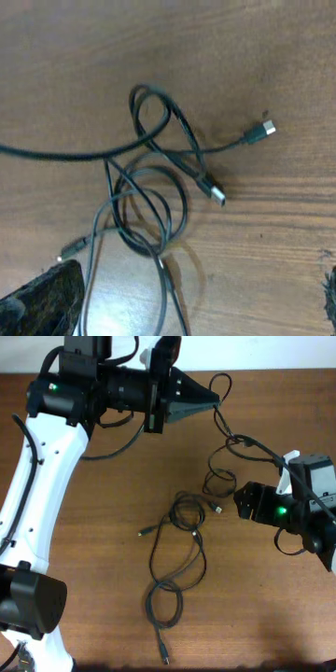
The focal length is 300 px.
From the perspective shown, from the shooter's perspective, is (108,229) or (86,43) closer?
(108,229)

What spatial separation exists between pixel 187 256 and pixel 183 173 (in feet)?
0.229

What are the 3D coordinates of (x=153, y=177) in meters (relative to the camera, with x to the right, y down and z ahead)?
(-0.012, 0.009, 0.279)

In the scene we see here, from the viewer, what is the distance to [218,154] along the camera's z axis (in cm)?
24.6

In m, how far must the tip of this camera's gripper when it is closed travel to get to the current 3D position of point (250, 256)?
0.142

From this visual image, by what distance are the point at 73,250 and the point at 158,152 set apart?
0.459ft

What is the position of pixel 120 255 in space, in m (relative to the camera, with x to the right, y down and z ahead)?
(-0.043, 0.082, 0.292)

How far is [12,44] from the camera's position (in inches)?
16.84

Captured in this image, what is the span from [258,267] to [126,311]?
135 mm

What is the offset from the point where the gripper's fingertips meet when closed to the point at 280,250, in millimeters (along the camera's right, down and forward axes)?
(69, 25, 116)

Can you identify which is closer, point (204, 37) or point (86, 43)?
point (204, 37)

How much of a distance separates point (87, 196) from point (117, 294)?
0.101 m

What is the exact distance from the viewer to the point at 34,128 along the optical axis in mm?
383

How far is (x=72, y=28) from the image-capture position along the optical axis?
364mm

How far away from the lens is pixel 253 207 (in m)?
0.225

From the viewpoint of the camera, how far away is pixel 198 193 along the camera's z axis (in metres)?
0.252

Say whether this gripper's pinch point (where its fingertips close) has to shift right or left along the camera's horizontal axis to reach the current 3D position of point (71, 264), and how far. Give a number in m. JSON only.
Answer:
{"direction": "left", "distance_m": 0.040}

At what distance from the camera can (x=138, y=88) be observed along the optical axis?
11.66 inches

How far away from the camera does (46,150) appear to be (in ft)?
1.202

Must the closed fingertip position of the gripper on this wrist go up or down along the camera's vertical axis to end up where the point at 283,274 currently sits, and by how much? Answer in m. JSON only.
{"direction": "down", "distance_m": 0.042}

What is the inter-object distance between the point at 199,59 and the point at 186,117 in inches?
2.08

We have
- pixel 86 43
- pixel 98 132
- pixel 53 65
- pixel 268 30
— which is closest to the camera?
pixel 268 30

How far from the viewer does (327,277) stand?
7.52 inches

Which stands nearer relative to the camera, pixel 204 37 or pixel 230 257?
pixel 230 257

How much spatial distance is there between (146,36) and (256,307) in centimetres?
26.1

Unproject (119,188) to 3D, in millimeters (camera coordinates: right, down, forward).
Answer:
(-45, 20, 299)

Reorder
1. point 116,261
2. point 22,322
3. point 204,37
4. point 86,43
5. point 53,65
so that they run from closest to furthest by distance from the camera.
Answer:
point 22,322 < point 204,37 < point 116,261 < point 86,43 < point 53,65
